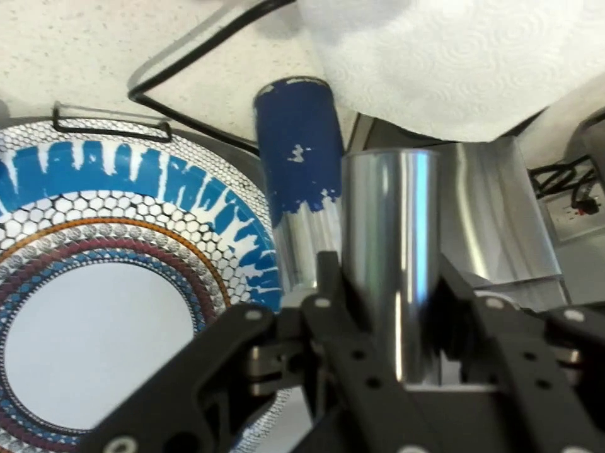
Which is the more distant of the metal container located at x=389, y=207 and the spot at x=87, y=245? the spot at x=87, y=245
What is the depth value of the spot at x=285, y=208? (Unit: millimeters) 362mm
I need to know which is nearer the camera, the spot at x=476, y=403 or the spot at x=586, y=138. the spot at x=476, y=403
